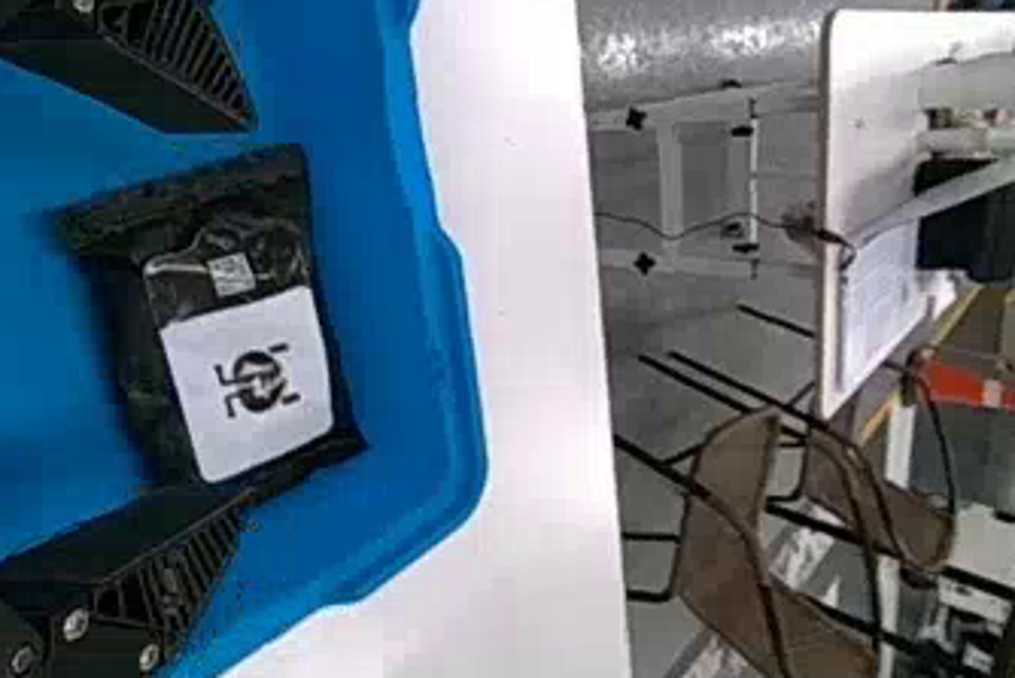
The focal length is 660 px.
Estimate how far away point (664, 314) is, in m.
2.025
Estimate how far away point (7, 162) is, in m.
0.210
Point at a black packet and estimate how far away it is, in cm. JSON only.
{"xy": [189, 244], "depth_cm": 23.1}
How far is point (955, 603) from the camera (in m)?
5.230
